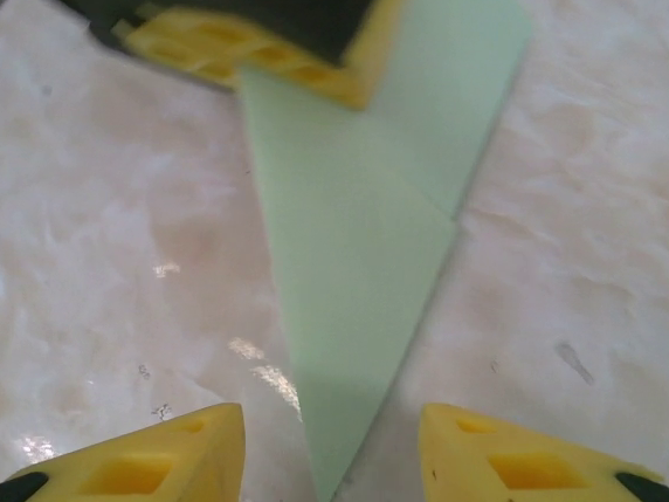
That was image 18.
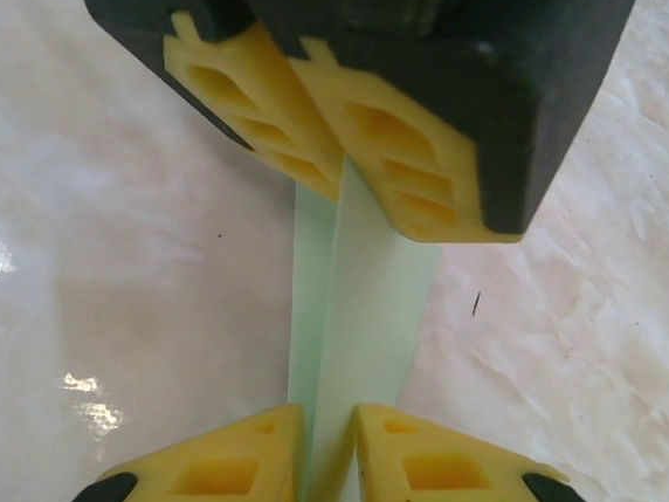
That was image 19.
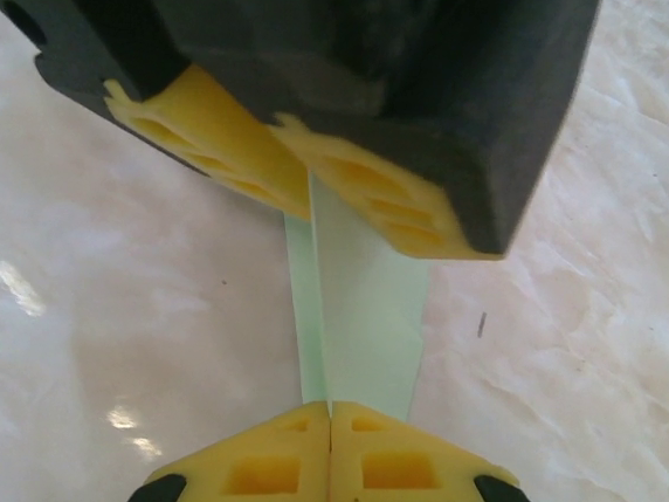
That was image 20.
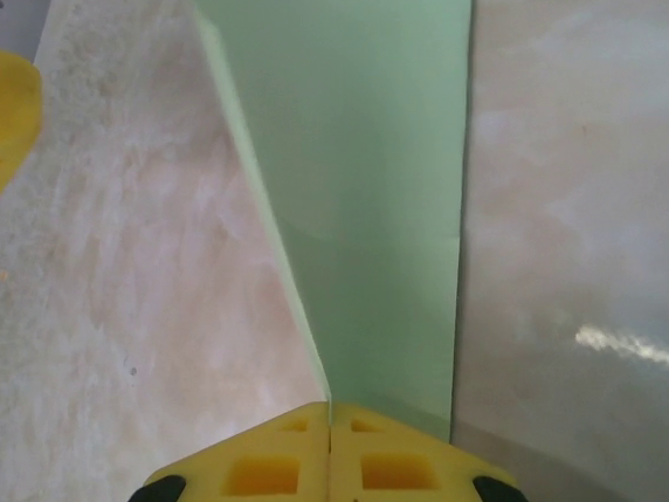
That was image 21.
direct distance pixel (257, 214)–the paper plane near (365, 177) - 4.8 centimetres
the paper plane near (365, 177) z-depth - 11.3 centimetres
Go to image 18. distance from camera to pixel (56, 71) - 19.7 centimetres
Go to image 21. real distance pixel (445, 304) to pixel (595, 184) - 3.6 centimetres
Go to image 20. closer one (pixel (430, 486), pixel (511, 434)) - pixel (430, 486)
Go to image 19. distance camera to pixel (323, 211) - 14.1 centimetres
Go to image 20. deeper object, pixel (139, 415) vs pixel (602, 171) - pixel (602, 171)
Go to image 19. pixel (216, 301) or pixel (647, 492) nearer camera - pixel (216, 301)
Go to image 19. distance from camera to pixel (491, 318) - 15.3 centimetres
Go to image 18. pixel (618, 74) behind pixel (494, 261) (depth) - 3.3 centimetres
